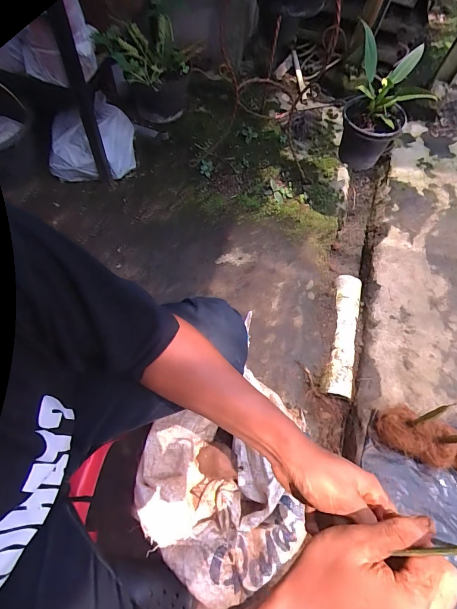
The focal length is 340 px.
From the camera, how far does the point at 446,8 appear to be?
6.128ft

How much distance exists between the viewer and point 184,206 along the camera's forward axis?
3.756ft

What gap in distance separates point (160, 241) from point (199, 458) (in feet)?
2.029

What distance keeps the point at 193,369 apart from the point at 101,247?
747 mm

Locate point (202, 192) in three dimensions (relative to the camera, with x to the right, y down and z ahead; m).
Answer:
(-0.089, -0.384, 1.163)

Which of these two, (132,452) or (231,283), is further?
(231,283)

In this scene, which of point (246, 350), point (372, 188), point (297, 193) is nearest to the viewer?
point (246, 350)

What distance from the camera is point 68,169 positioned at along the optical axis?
1086mm

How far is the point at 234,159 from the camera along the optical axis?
1260 mm

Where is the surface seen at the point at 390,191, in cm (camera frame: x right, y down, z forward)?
(60.7, -42.4, 127.3)

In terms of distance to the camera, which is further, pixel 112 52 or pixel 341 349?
pixel 341 349

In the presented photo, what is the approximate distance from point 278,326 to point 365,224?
1.967 ft

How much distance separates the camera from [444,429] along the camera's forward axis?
0.805 m

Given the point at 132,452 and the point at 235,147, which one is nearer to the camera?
the point at 132,452

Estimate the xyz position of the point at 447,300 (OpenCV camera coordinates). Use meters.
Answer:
(0.693, -0.012, 1.077)

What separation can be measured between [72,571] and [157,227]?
0.883 metres

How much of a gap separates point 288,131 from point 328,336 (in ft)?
2.724

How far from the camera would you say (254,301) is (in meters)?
1.007

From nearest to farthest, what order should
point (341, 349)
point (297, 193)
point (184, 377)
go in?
1. point (184, 377)
2. point (341, 349)
3. point (297, 193)

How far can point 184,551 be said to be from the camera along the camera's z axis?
64.6 cm

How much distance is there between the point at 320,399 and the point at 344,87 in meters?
1.298

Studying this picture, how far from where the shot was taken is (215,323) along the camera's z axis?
0.482 meters

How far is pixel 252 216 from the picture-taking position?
1153mm
